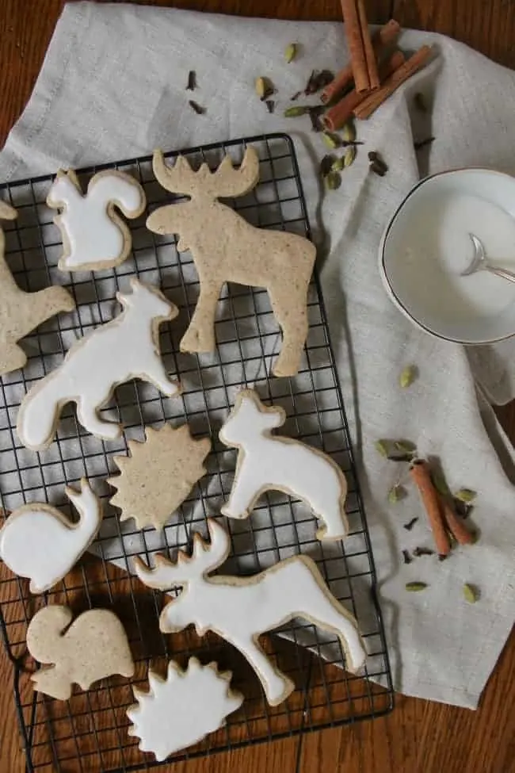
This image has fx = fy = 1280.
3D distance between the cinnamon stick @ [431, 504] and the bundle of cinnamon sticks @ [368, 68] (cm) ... 29.1
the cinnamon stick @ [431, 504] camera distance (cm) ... 86.0
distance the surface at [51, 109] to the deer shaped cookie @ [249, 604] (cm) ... 35.5
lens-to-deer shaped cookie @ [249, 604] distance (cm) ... 84.4
